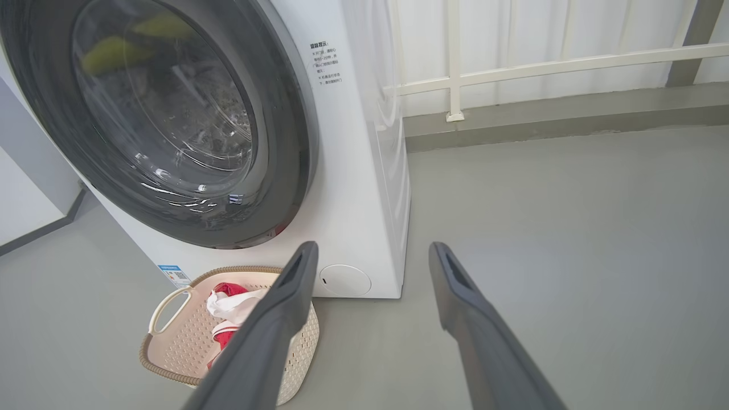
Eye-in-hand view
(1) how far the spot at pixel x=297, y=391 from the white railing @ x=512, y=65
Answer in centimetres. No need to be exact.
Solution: Approximately 119 cm.
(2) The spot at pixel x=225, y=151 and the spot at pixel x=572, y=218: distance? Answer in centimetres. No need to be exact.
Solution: Approximately 76 cm.
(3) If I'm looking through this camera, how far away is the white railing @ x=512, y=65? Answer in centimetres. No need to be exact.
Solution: Approximately 101 cm.
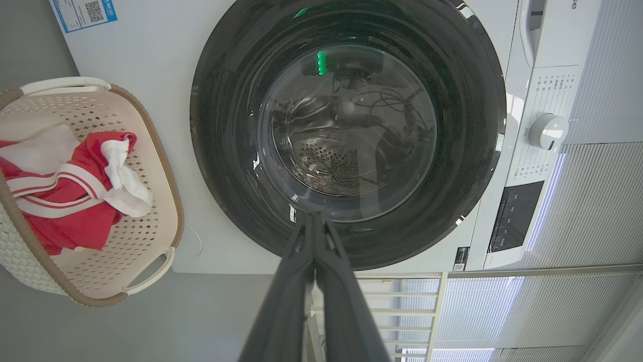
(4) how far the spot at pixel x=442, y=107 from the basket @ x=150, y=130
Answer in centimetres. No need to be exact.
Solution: Approximately 46 cm.
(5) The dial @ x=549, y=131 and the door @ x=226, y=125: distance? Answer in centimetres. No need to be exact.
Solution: Approximately 48 cm.
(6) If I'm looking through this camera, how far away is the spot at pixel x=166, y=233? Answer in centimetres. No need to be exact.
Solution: Approximately 44 cm.
